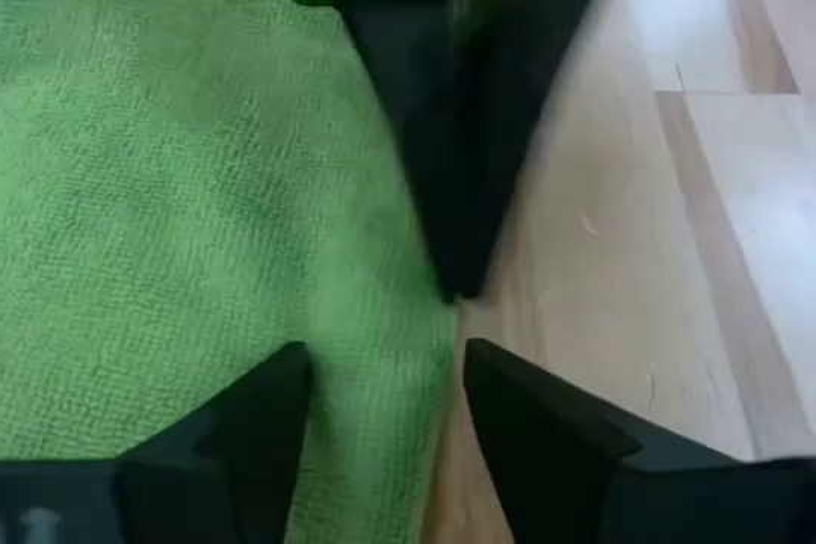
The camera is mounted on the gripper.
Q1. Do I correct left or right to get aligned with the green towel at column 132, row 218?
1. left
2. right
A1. 1

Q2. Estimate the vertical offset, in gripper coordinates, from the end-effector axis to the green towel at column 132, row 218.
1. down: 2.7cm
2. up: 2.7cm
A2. 2

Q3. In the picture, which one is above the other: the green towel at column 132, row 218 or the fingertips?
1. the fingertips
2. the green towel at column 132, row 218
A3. 2

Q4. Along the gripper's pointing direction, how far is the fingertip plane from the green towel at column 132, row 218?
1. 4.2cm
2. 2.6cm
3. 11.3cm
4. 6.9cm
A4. 2

